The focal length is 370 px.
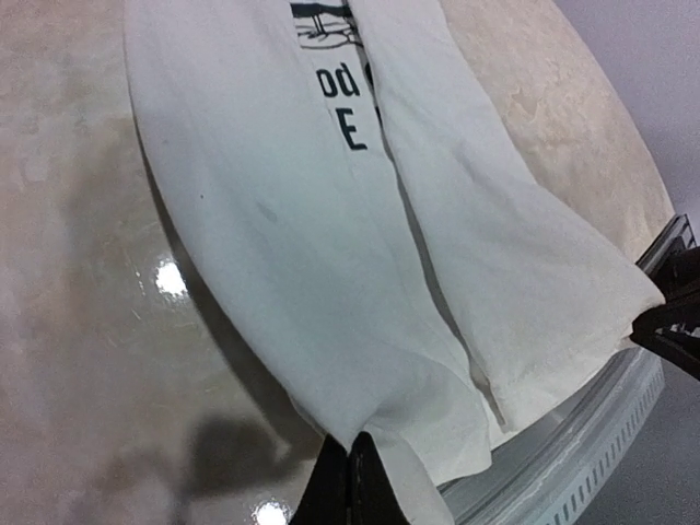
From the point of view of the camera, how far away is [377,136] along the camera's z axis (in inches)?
8.33

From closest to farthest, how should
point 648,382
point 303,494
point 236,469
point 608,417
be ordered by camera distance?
point 303,494, point 236,469, point 608,417, point 648,382

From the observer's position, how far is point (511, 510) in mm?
178

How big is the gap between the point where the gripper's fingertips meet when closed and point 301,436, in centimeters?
6.8

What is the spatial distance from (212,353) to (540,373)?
168 millimetres

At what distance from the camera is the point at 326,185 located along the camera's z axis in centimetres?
18.9

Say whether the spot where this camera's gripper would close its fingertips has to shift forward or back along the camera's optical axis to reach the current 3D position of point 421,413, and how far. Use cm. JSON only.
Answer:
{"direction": "forward", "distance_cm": 6.9}

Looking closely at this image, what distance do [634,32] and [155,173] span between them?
716mm

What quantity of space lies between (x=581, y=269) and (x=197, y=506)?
239 mm

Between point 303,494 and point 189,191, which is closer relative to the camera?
point 303,494

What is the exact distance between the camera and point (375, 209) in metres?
0.196

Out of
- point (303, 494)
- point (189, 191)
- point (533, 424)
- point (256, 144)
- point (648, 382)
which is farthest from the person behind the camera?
point (648, 382)

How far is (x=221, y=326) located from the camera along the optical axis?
0.501 ft

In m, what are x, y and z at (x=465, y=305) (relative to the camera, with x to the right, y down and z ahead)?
(0.062, 0.026, 0.188)

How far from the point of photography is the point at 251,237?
0.542 feet

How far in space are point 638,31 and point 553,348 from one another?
61.2cm

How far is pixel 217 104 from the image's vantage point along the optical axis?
175 millimetres

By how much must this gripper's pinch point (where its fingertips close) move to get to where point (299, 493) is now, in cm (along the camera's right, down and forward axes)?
(-1.0, -0.5, -2.9)

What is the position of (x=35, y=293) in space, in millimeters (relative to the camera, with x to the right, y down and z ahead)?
(-136, 16, 122)

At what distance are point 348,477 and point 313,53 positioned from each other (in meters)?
0.228

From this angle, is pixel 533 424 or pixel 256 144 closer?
pixel 256 144

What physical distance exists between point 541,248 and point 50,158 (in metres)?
0.272

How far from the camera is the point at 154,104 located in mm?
163

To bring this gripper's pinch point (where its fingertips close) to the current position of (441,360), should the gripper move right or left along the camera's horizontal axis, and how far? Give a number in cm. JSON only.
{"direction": "right", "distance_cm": 4.7}

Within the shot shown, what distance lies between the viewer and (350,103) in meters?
0.211

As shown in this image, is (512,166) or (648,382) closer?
(512,166)

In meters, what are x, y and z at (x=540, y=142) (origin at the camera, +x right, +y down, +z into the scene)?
(0.172, -0.101, 0.290)
